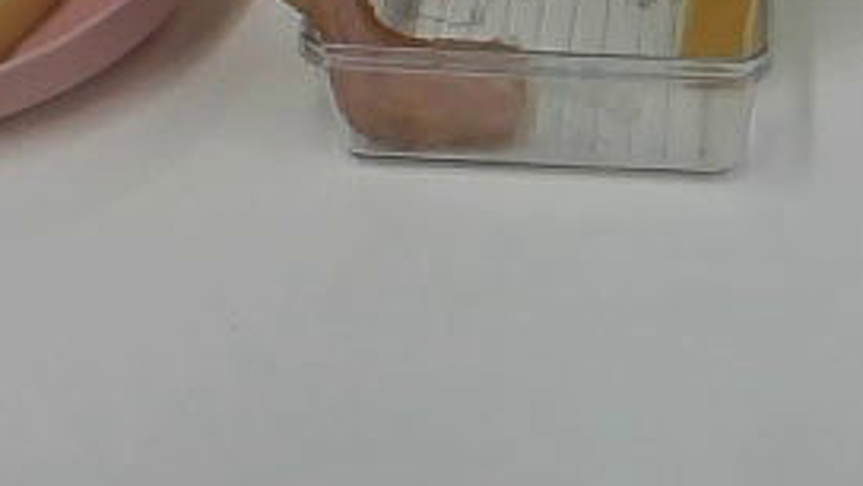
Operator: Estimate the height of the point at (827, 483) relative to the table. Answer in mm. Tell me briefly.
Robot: Its height is 0 mm.
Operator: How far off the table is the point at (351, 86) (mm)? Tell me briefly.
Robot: It's 32 mm up.
